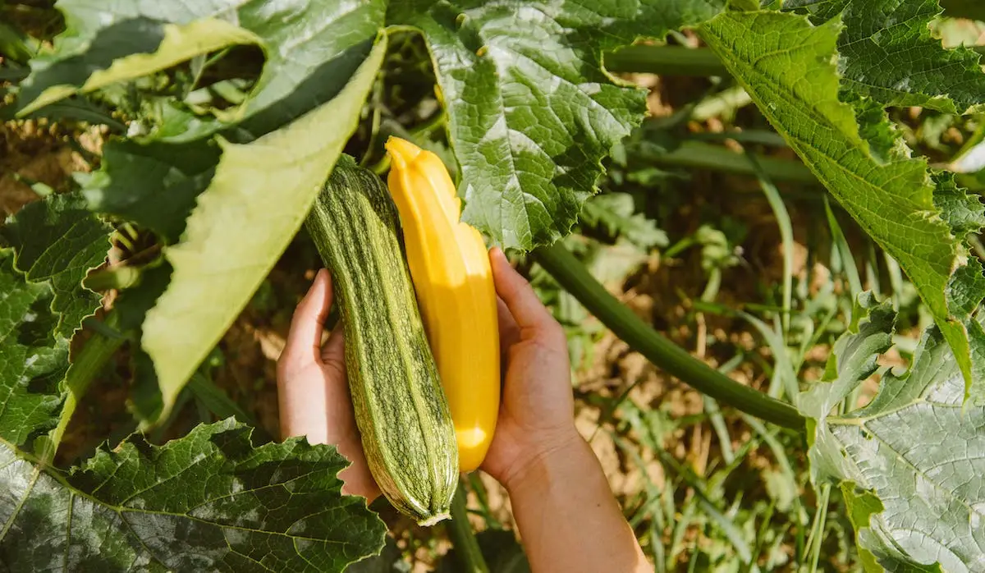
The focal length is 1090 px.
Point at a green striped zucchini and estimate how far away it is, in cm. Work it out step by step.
Position in the image: (385, 345)
Edges: (341, 158), (429, 522)
Apparent size = sqrt((429 - 341)^2 + (522 - 158)^2) = 374 px
Actual size ≈ 25.0 cm
Distance = focal length * actual size / apparent size = 1090 * 25.0 / 374 = 72.9 cm
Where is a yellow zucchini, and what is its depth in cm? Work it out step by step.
Position in the image: (451, 293)
Edges: (415, 146), (481, 462)
Apparent size = sqrt((481 - 415)^2 + (462 - 146)^2) = 323 px
Actual size ≈ 21.8 cm
Distance = focal length * actual size / apparent size = 1090 * 21.8 / 323 = 73.6 cm
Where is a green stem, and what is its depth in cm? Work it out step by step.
Position in the image: (659, 342)
Edges: (533, 252), (801, 429)
Apparent size = sqrt((801 - 533)^2 + (429 - 252)^2) = 321 px
Actual size ≈ 23.0 cm
Distance = focal length * actual size / apparent size = 1090 * 23.0 / 321 = 78.1 cm
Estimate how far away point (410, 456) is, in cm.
71.1
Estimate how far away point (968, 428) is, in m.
0.689
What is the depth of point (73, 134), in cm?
83.4
